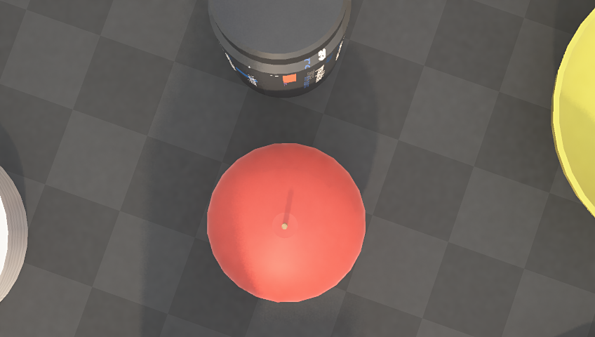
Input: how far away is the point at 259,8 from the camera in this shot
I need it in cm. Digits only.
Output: 26.0
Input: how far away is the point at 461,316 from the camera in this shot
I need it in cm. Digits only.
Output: 34.8
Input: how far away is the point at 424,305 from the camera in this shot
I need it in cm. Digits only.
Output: 34.8
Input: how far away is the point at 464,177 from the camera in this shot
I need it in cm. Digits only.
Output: 35.2
